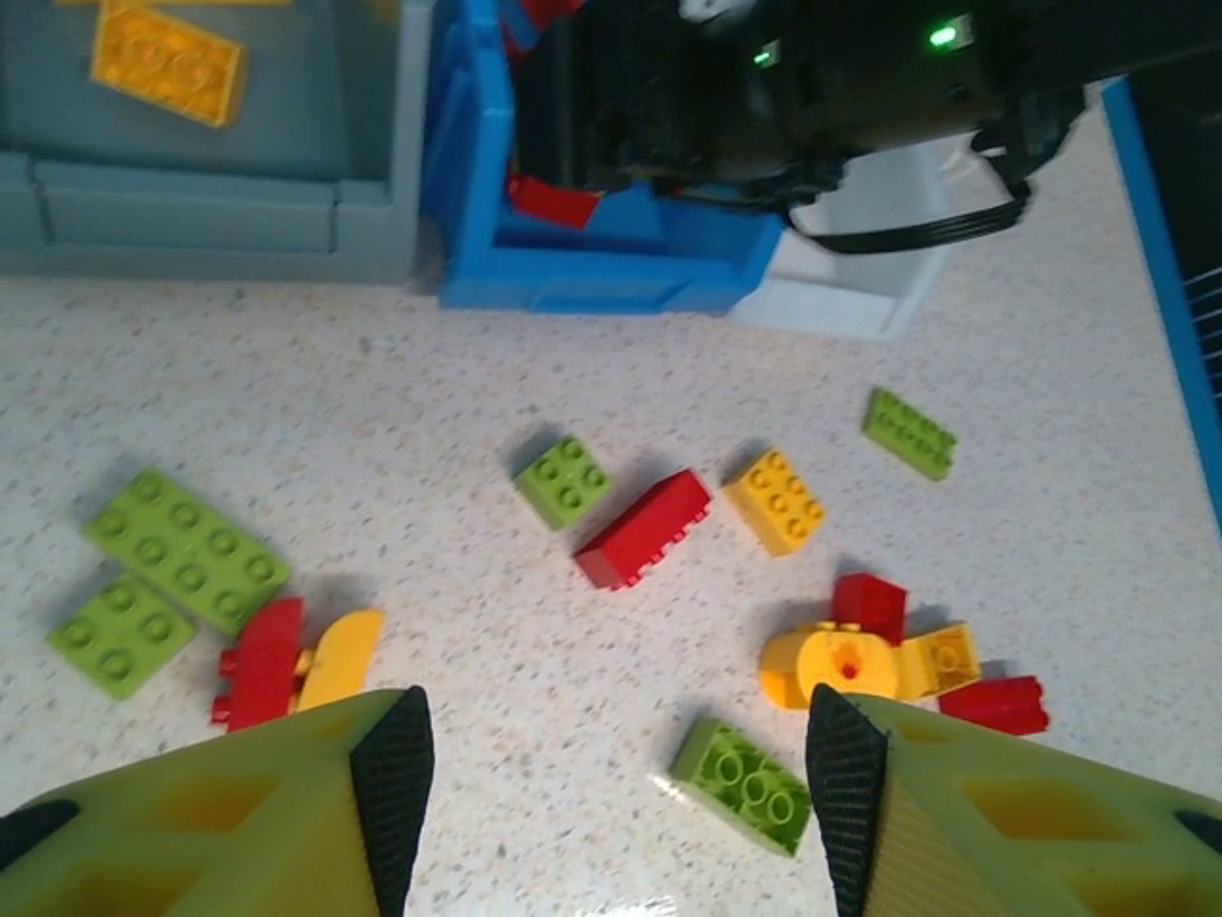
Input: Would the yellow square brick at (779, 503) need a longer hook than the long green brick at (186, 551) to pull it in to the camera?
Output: yes
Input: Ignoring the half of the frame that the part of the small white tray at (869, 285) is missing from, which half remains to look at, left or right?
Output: right
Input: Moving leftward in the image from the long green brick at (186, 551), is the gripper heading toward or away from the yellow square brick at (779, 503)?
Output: away from
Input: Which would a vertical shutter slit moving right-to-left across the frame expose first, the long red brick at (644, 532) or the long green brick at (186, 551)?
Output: the long red brick
